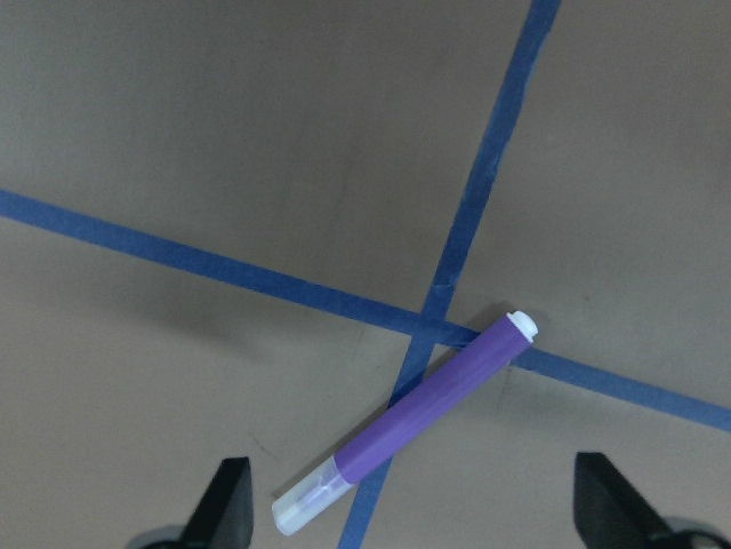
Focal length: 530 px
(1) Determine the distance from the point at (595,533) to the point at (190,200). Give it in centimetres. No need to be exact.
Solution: Between the point at (595,533) and the point at (190,200), the distance is 17 cm.
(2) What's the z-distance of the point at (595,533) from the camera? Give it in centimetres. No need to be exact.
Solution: The point at (595,533) sits 13 cm from the camera.
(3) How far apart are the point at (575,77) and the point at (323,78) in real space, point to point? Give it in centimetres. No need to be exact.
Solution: The distance from the point at (575,77) to the point at (323,78) is 9 cm.
